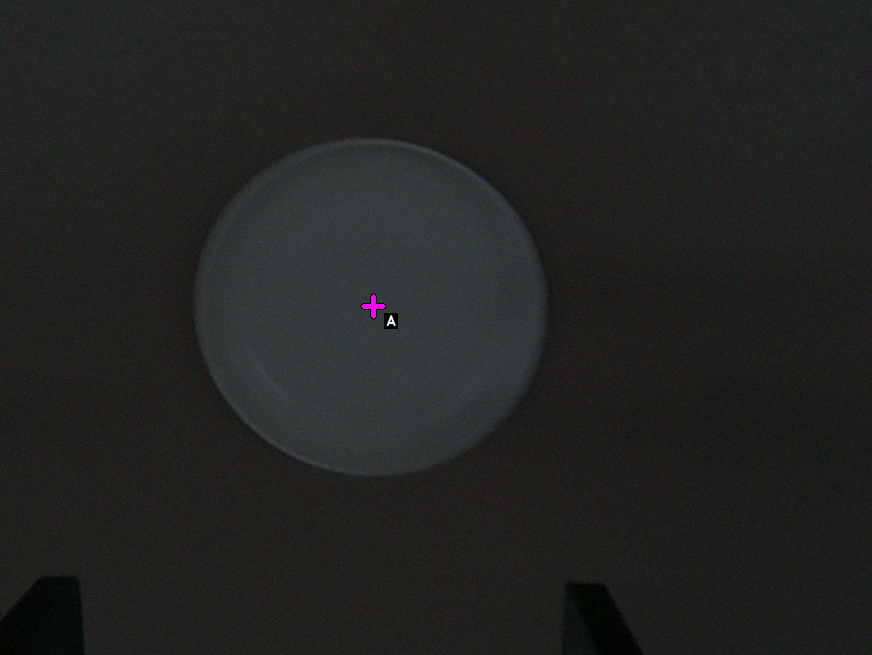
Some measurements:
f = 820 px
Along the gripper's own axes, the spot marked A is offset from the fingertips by 1cm right, 2cm up and 33cm forward.
